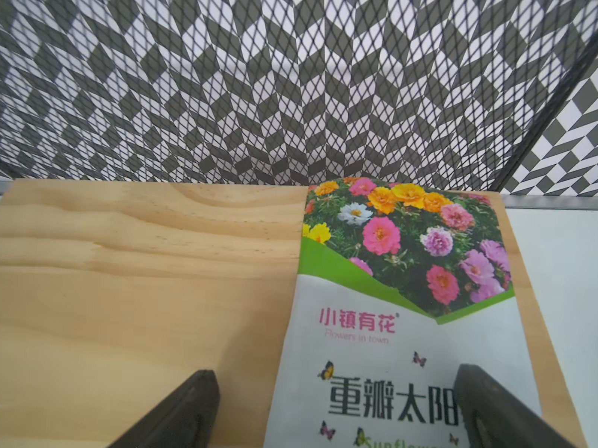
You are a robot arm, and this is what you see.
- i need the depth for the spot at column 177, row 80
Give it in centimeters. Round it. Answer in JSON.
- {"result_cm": 27}
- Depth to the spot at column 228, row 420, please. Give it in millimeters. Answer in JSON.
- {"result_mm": 94}
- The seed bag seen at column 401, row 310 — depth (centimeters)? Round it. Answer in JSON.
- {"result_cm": 11}
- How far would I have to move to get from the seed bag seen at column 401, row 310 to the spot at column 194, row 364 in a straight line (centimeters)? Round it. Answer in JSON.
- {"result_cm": 9}
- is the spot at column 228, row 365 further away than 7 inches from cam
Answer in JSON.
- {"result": false}
